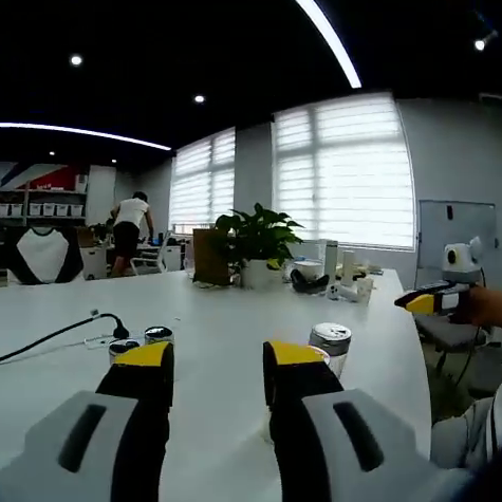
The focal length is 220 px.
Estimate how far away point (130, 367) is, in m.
0.078
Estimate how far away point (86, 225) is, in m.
4.180
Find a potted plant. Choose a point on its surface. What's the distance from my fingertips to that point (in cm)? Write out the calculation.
Where the fingertips would meet: at (216, 331), depth ≈ 12.4 cm
Potted plant: at (257, 251), depth ≈ 93.2 cm
Ahead = object depth - fingertip depth = 93.2 - 12.4 = 80.8 cm
Right of the fingertips ≈ 15.8 cm
Down from the fingertips ≈ -2.9 cm
Total distance = √(ahead² + right² + down²) = √(80.8² + 15.8² + (-2.9)²) = 82.4 cm
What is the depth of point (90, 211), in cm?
425.0
